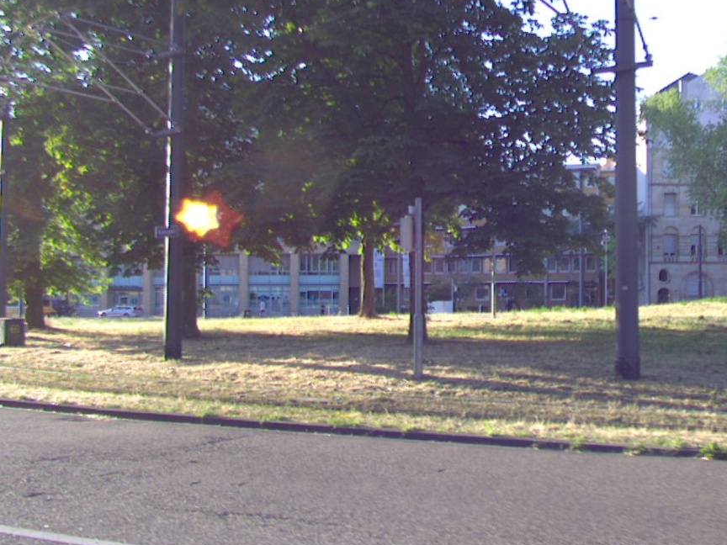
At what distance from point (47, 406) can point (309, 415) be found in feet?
13.1

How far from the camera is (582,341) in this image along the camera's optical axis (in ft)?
66.7

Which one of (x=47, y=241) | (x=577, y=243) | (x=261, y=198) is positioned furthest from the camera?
(x=47, y=241)

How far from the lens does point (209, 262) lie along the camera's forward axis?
25.1 meters

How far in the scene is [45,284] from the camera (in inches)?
1259

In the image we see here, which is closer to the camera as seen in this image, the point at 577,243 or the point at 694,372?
the point at 694,372

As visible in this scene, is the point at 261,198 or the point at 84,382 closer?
the point at 84,382

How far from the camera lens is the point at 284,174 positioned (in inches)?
800

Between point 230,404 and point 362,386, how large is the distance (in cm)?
270

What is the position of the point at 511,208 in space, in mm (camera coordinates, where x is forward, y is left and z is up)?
(18556, -3320, 1409)

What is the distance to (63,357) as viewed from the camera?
77.0ft

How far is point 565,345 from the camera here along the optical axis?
1925cm

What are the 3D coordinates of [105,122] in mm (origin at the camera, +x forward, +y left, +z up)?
(24180, 6823, 3943)

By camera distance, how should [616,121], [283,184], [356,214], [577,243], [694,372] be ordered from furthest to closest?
1. [356,214]
2. [283,184]
3. [577,243]
4. [616,121]
5. [694,372]

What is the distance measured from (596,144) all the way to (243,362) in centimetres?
873

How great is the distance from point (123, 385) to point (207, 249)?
8.51m

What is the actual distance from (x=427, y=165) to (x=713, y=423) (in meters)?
8.85

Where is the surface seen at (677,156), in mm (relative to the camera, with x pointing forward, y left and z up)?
(67305, -26289, 9462)

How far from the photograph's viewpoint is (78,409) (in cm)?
1274

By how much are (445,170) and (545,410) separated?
7868mm

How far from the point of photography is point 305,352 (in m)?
20.5

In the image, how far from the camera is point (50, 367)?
2167 centimetres
